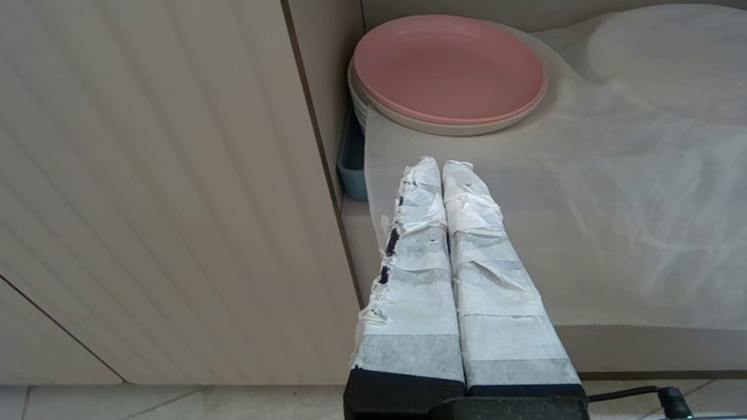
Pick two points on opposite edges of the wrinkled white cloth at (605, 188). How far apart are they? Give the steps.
Real span ≈ 37.3 cm
Edges: (605, 15), (605, 323)
Apparent span = 323 - 15 = 308 px
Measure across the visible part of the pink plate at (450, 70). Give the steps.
Real span ≈ 19.3 cm
Edges: (355, 70), (543, 70)
Apparent span = 543 - 355 = 188 px
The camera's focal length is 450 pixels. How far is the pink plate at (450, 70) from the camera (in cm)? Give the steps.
Distance from the camera = focal length × real span / apparent span = 450 × 19.3 / 188 = 46.2 cm
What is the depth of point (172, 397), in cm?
70.2
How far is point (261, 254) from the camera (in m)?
0.44
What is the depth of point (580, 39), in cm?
55.5
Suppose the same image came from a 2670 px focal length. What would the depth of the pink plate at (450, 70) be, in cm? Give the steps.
Distance from the camera = focal length × real span / apparent span = 2670 × 19.3 / 188 = 274.1 cm
